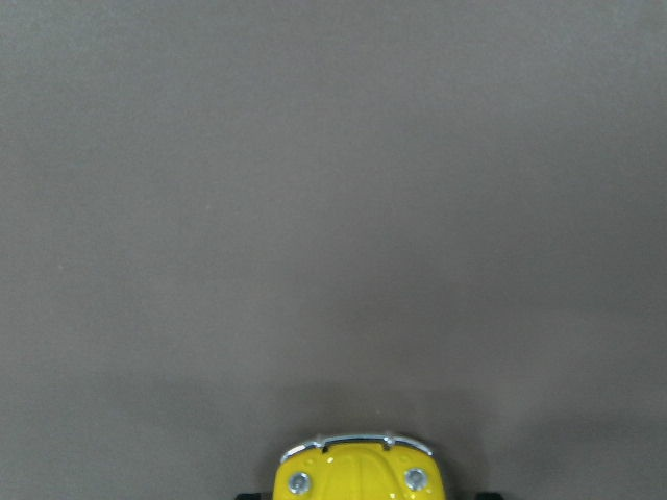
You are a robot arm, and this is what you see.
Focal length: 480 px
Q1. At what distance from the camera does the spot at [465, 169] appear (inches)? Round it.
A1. Looks like 6 in.

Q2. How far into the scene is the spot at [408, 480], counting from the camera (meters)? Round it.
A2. 0.13 m or so.

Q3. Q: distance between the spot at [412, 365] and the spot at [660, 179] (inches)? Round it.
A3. Best guess: 4 in.

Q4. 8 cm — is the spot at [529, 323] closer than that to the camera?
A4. no

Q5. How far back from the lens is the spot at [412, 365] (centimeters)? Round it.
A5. Close to 15 cm.

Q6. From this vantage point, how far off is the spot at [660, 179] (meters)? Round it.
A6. Maybe 0.14 m.

